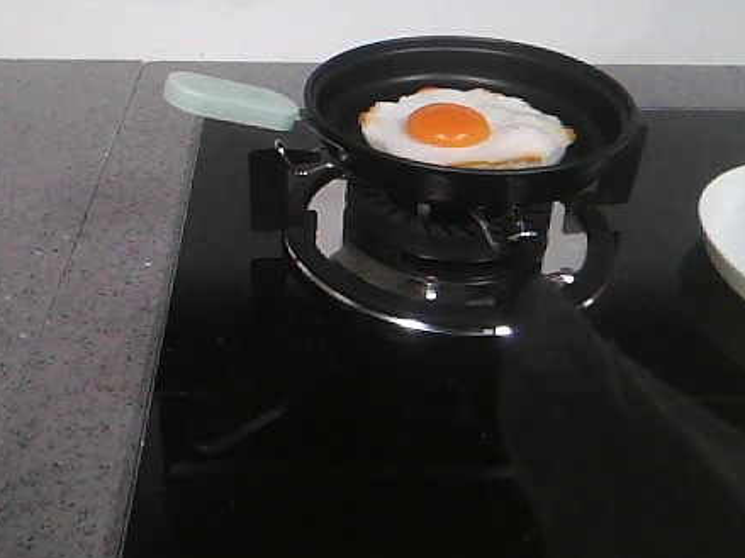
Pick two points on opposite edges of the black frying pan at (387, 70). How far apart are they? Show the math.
Physical span ≈ 19.4 cm
Opposite edges: (235, 122), (637, 122)
Span in pixels = 637 − 235 = 402 px
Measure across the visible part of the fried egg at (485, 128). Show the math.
Physical span ≈ 10.8 cm
Opposite edges: (360, 124), (572, 131)
Span in pixels = √((572 − 360)² + (131 − 124)²) = 212 px
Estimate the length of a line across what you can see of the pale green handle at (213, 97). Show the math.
Physical span ≈ 6.3 cm
Opposite edges: (166, 87), (298, 116)
Span in pixels = √((298 − 166)² + (116 − 87)²) = 135 px
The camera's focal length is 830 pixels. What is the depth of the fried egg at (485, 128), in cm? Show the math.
Depth = focal length × physical span / span in pixels = 830 × 10.8 / 212 = 42.3 cm
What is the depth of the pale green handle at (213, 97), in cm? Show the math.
Depth = focal length × physical span / span in pixels = 830 × 6.3 / 135 = 38.7 cm
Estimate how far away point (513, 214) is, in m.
0.383
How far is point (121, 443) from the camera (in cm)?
34.4
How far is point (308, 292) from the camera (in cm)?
42.6
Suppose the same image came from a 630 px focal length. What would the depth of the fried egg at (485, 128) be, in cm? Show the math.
Depth = focal length × physical span / span in pixels = 630 × 10.8 / 212 = 32.1 cm
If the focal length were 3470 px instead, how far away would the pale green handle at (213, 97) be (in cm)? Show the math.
Depth = focal length × physical span / span in pixels = 3470 × 6.3 / 135 = 161.9 cm
